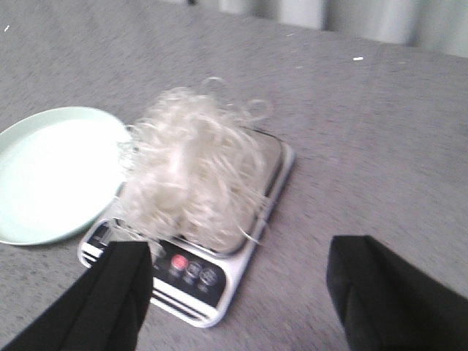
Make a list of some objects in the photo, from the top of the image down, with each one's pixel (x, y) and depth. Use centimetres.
- white plate: [60, 168], 41.6 cm
- white shredded fiber bundle: [194, 171], 29.0 cm
- silver digital kitchen scale: [196, 284], 31.1 cm

